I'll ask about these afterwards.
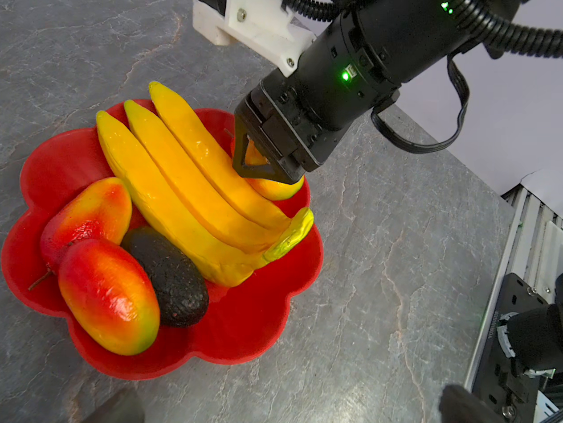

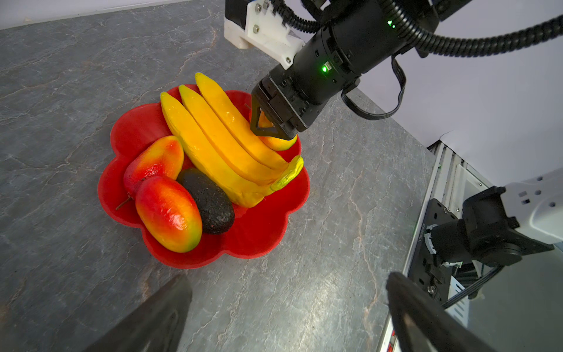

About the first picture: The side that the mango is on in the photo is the left.
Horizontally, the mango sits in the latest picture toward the left.
